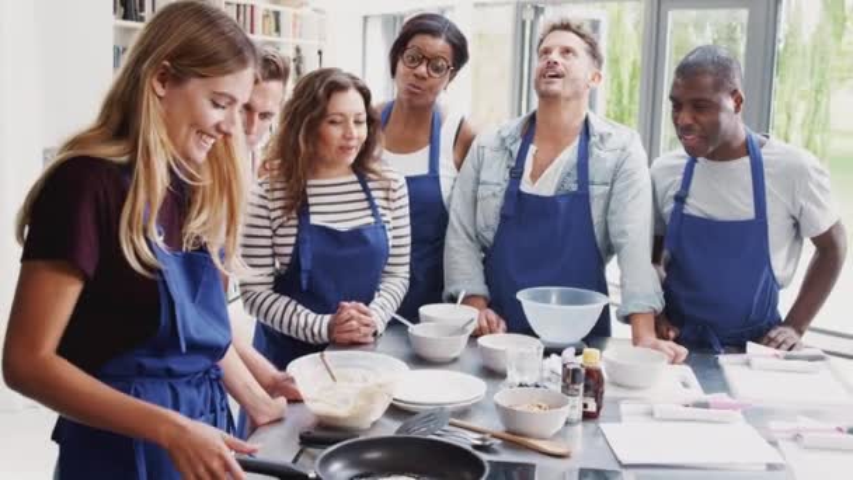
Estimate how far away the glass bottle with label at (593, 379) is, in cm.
167.6
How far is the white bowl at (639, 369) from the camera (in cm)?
183.7
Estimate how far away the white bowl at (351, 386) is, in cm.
163.9
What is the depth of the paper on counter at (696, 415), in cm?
167.6
